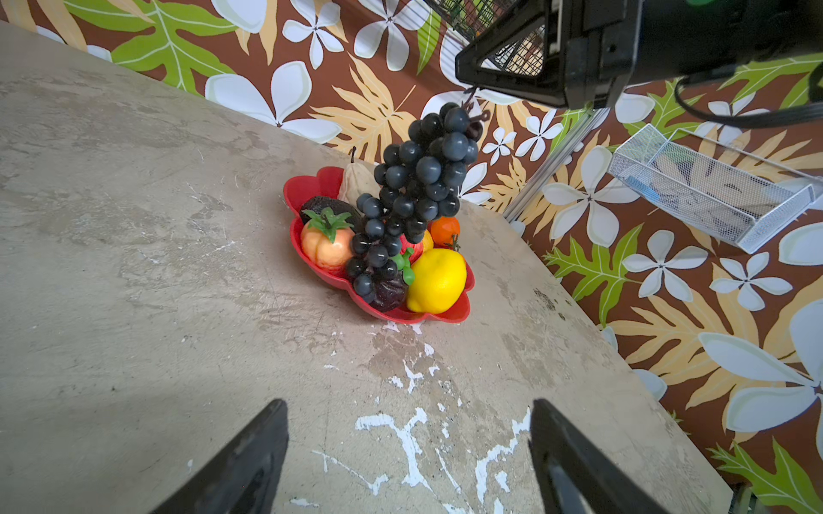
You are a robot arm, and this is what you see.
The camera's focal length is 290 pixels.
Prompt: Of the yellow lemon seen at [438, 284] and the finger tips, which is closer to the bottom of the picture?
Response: The finger tips are closer to the bottom edge than the yellow lemon seen at [438, 284].

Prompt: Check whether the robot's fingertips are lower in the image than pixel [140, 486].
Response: No.

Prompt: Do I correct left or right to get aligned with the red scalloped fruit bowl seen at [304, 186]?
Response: From what I can see, left.

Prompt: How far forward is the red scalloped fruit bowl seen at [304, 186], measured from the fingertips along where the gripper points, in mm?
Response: 274 mm or so.

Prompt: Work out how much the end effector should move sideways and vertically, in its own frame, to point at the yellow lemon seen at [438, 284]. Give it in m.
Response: Shift 0.035 m to the right and 0.080 m down.

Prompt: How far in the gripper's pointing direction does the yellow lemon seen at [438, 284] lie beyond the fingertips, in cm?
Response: Approximately 20.3 cm.

